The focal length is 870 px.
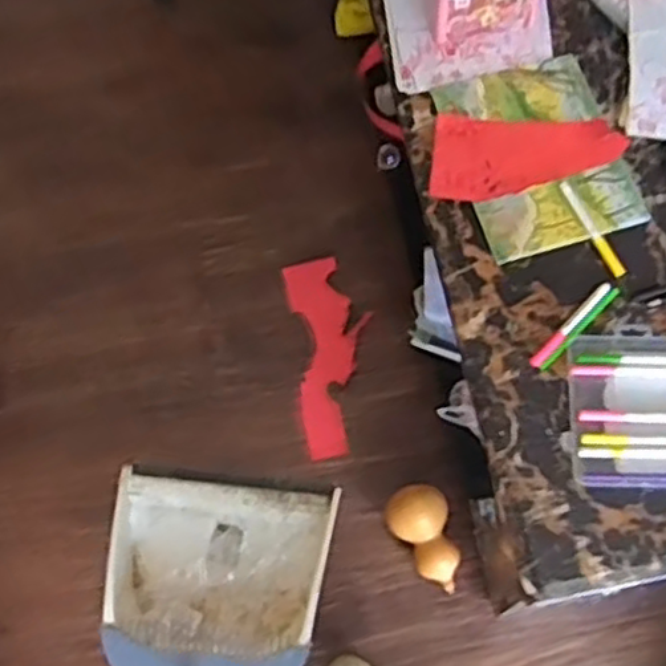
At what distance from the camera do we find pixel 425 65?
125.0cm

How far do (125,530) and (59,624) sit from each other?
1.590 ft

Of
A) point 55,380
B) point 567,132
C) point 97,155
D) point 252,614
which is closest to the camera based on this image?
point 252,614

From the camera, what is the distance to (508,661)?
52.36 inches

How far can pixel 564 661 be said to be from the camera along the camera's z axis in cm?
132.7

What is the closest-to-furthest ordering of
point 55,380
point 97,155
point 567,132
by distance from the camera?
point 567,132 → point 55,380 → point 97,155

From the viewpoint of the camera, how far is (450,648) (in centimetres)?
134.1

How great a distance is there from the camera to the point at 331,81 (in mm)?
1767

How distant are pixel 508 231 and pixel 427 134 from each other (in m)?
0.18

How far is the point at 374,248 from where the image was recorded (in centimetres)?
157.8

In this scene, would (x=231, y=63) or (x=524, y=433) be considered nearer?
(x=524, y=433)

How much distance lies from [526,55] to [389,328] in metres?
0.51

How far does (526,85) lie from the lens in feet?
4.00

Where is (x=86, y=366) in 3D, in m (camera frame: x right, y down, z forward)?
(-0.453, 0.066, 1.638)

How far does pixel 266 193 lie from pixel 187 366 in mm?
368

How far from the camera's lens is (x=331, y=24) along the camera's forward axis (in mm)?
1786

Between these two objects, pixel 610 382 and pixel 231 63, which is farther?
pixel 231 63

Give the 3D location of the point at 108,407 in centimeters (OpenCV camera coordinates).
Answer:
(-40.7, 13.9, 160.6)

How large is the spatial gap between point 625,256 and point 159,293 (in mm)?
901

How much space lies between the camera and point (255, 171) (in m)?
1.74

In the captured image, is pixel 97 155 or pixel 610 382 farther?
pixel 97 155

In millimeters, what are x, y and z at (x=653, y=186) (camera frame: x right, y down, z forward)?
(431, -195, 1160)

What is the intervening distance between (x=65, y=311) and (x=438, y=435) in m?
0.74
